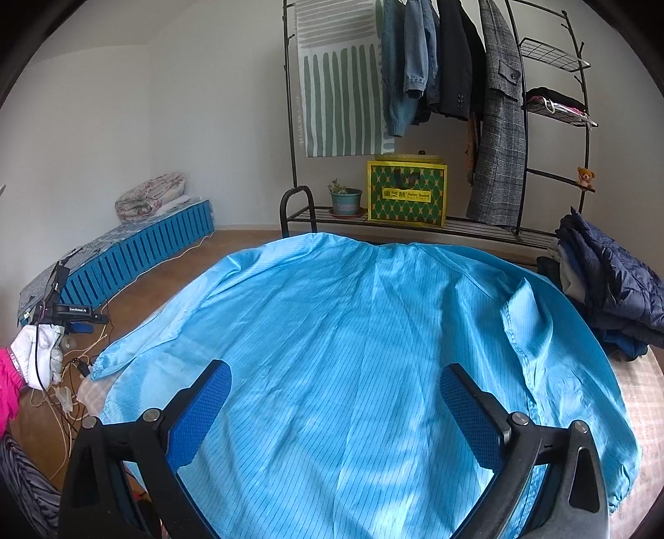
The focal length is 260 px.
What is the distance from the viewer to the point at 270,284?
20.08 inches

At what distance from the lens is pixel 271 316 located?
0.42m

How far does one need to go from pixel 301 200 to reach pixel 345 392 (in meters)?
1.52

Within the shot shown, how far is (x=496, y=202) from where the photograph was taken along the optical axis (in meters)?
0.75

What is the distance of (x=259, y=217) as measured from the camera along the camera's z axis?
1.83 meters

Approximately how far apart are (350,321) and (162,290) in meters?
1.28

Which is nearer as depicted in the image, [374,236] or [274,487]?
[274,487]

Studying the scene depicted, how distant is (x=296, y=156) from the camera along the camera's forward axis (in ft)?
3.82

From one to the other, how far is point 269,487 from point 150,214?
2180mm

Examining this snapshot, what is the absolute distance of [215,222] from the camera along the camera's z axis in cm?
200.1

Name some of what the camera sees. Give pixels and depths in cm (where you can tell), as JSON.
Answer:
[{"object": "rack", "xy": [522, 103]}, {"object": "jacket", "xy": [374, 332], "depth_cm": 35.5}]

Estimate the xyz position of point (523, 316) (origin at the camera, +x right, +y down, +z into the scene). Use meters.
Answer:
(0.285, 0.043, 0.308)

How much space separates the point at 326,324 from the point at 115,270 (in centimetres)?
162.5

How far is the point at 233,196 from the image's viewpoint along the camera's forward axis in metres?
1.81

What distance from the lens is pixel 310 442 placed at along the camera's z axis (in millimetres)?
220

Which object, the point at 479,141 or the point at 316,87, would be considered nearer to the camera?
the point at 479,141

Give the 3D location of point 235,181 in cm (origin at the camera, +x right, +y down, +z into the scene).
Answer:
(-75.7, -81.7, 173.1)

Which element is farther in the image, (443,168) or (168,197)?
(168,197)
